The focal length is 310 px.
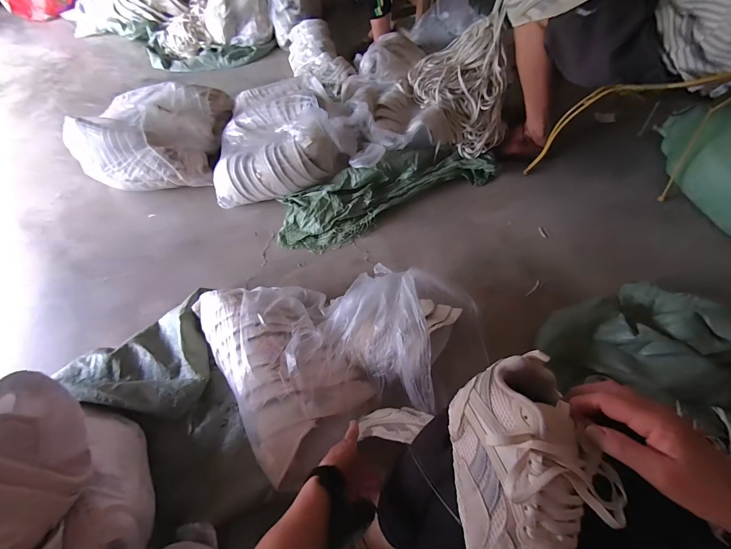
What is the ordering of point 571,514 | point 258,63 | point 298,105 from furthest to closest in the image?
point 258,63
point 298,105
point 571,514

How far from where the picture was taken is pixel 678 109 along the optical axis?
111.1 cm

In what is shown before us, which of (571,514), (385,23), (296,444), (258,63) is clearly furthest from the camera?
(258,63)

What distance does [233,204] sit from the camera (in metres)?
1.006

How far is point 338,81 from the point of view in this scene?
130.8 centimetres

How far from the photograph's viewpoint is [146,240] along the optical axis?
0.992 meters

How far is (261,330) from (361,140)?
2.454 feet

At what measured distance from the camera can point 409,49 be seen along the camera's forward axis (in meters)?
1.116

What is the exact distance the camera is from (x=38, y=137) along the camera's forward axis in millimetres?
1263

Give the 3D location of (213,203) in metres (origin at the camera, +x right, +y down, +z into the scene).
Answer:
(-0.514, -0.238, 1.043)

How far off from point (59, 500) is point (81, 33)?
7.763 ft

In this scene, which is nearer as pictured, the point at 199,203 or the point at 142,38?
the point at 199,203

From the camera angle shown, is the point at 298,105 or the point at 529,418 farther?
the point at 298,105

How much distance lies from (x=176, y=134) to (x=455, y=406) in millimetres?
1133

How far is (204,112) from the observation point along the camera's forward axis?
41.46 inches

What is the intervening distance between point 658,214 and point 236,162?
1.550 m

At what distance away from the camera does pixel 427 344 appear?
0.591 m

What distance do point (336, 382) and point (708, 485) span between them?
1.715 ft

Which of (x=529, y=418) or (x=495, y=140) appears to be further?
(x=495, y=140)

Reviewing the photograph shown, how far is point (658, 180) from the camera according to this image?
4.305ft

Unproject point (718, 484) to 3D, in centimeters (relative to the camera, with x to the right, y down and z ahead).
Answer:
(26.6, 15.8, 23.3)

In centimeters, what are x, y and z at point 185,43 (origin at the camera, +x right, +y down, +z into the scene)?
(-90.3, -116.0, 155.3)

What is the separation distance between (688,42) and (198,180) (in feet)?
4.435
